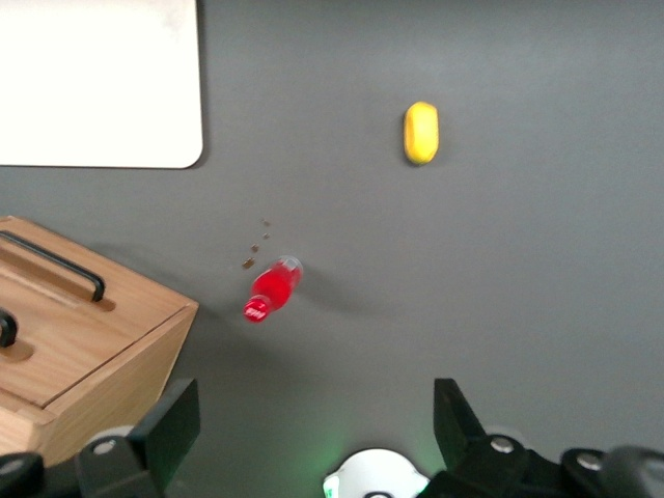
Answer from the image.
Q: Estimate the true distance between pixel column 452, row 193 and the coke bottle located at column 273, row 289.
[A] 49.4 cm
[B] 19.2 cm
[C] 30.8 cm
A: C
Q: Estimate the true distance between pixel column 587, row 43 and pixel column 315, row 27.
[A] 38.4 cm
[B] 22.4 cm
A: A
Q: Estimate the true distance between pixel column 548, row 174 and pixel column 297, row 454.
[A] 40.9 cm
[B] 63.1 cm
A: B
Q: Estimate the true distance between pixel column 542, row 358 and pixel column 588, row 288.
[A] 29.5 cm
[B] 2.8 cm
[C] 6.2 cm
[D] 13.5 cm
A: D
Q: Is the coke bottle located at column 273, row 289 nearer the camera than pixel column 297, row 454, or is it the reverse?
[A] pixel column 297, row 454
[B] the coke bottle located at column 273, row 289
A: B
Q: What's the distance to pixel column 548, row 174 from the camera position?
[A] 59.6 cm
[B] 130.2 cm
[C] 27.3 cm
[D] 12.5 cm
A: A
